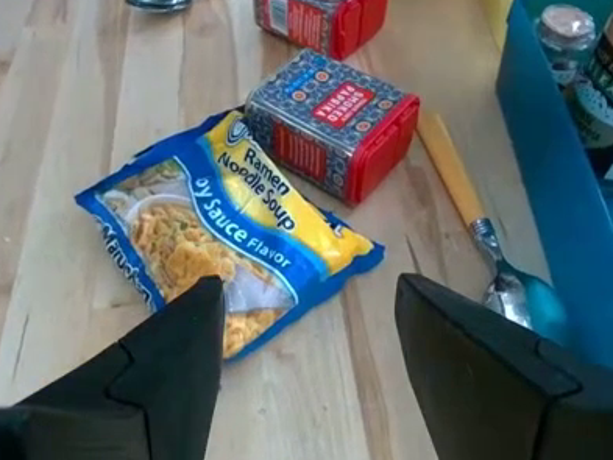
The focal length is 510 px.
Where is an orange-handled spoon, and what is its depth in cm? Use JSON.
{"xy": [464, 189], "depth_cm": 29.8}
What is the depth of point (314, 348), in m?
0.253
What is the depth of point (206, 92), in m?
0.368
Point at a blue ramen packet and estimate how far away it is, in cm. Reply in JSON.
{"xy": [222, 237], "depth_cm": 25.3}
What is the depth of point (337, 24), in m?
0.353
